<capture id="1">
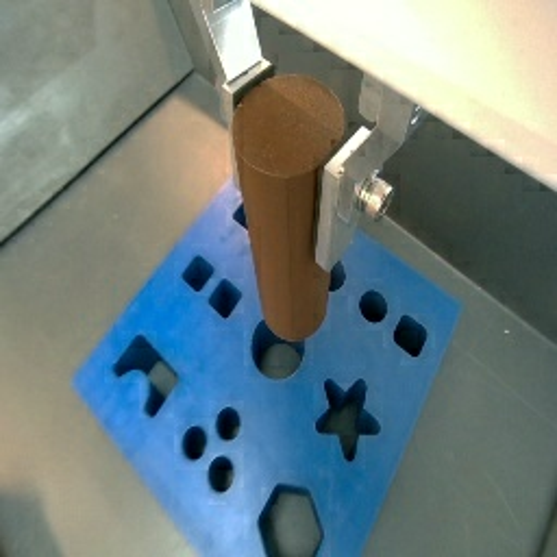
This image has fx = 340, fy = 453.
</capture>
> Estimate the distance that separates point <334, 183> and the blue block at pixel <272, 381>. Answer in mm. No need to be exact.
179 mm
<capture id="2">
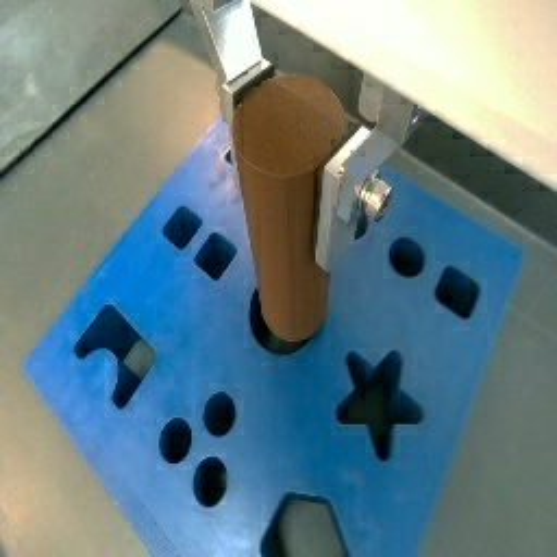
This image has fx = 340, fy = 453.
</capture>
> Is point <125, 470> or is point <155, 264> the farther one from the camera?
point <155, 264>
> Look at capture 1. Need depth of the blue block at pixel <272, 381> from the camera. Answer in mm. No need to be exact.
264 mm
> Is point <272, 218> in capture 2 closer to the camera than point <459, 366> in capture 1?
yes
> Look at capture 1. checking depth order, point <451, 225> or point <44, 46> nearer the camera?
point <451, 225>
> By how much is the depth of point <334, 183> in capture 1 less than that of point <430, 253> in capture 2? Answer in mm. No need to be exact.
111 mm
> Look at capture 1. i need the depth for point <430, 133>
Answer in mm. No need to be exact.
286 mm
